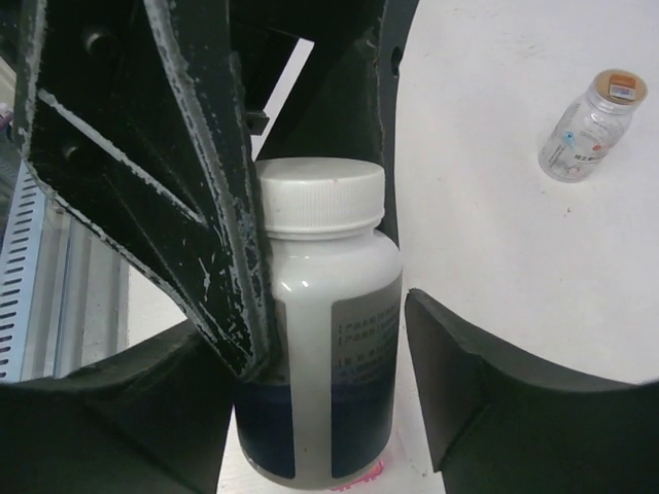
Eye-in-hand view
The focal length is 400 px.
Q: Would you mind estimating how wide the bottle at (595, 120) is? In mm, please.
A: 48
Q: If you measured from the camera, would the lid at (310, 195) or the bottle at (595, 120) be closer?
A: lid
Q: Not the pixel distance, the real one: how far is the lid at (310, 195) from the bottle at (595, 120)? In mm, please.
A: 338
